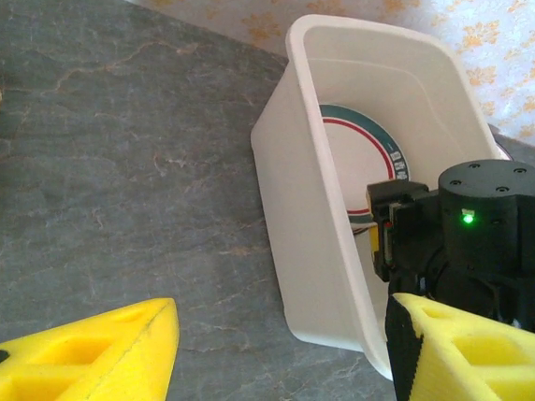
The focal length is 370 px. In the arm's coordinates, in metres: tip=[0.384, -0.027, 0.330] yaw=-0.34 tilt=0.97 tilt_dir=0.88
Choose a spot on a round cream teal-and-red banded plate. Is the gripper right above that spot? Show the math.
Round cream teal-and-red banded plate: at (368, 155)
Spot straight below the gripper: (140, 338)
Offset right in the image ≈ 0.262 m
Offset up in the image ≈ 0.236 m
Image right, in the arm's axes = (cos(yaw), sin(yaw)) = (cos(-0.34), sin(-0.34)) = (0.943, -0.333)
Image up, in the arm's axes = (-sin(yaw), cos(yaw)) = (0.333, 0.943)
Move = offset right × image right + offset up × image up = 0.262 × (0.943, -0.333) + 0.236 × (0.333, 0.943) = (0.326, 0.135) m
Target = tip + move = (0.384, -0.027) + (0.326, 0.135) = (0.710, 0.108) m
Length of the move = √(0.326² + 0.135²) = 0.353 m
Lined up (within 0.02 m)? 0.353 ≥ 0.02, so no
